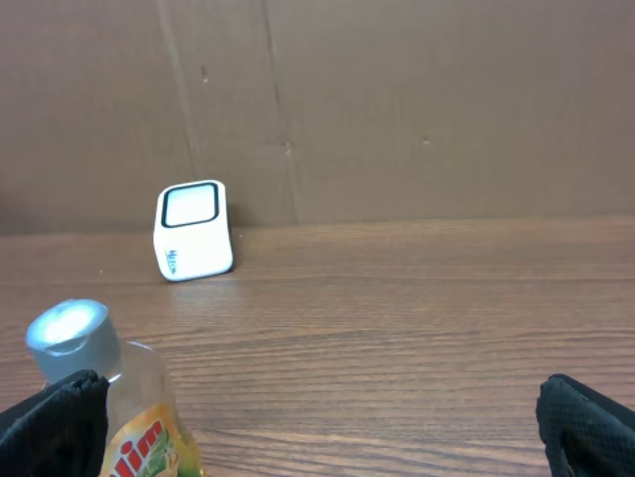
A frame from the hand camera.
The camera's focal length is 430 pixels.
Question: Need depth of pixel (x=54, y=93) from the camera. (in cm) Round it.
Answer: Approximately 65 cm.

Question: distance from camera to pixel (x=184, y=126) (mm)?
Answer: Approximately 631 mm.

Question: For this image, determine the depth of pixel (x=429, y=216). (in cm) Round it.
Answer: Approximately 62 cm.

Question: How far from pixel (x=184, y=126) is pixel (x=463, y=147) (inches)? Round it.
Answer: Approximately 16 in.

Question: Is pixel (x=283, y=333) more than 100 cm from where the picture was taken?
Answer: No.

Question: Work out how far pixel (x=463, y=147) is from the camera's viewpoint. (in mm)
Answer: Approximately 567 mm.

